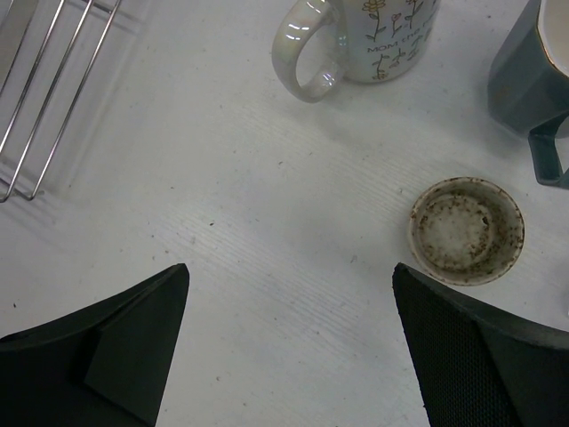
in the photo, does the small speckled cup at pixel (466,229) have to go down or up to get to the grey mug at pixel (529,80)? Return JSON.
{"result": "up"}

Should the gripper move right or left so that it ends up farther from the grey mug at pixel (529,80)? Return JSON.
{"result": "left"}

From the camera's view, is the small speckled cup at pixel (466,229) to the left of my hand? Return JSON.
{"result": false}

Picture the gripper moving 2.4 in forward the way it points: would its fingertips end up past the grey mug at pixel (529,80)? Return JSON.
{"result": false}

